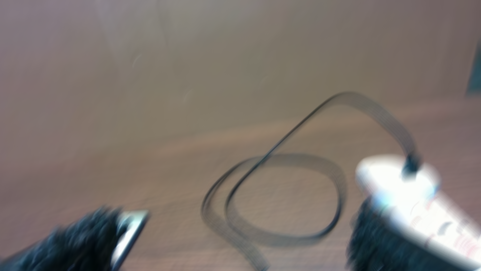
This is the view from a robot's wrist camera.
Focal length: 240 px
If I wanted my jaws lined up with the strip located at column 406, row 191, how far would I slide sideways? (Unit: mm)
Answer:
189 mm right
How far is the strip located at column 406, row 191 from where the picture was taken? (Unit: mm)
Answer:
273 mm
